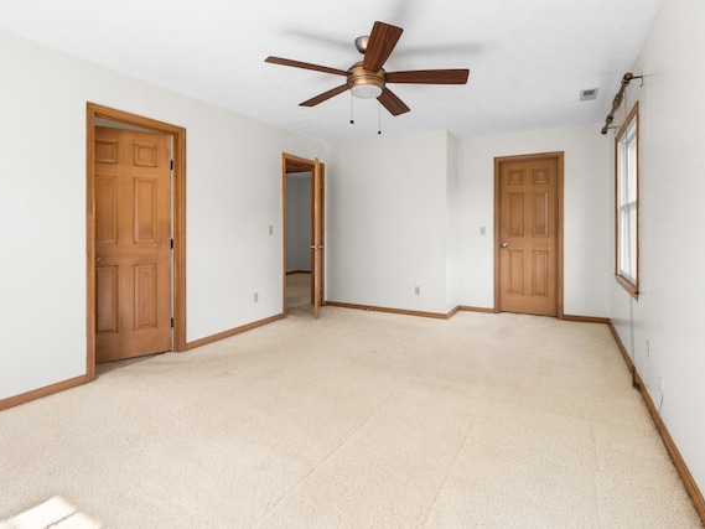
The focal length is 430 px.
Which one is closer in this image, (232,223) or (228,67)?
(228,67)

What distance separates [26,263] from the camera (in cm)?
282

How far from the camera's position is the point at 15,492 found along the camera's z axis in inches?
72.6

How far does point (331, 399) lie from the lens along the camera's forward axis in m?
2.83

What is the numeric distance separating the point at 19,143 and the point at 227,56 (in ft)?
4.82

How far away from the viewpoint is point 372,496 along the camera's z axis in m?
1.79

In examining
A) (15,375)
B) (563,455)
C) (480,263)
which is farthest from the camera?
(480,263)

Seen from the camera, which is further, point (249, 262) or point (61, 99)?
point (249, 262)

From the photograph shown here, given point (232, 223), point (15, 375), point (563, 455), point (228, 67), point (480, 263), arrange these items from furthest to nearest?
point (480, 263) → point (232, 223) → point (228, 67) → point (15, 375) → point (563, 455)

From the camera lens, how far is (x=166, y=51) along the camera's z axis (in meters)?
3.00

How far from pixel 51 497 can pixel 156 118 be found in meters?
2.93

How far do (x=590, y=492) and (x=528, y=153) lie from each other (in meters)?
4.40

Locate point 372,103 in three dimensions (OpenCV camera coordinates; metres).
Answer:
(0.20, -1.61, 4.24)

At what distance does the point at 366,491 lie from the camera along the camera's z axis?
1.83 m

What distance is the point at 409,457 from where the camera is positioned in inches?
82.4

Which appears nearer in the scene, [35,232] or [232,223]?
[35,232]

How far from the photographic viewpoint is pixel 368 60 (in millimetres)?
2552

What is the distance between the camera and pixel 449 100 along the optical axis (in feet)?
13.5

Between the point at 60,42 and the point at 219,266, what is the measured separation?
220 centimetres

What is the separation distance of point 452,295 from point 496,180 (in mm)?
1604

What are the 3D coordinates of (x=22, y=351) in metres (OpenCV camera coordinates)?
(-2.17, 0.57, 2.82)

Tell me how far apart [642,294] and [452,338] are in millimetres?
1884

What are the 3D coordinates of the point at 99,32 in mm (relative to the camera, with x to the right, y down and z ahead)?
(-1610, -1476, 2728)
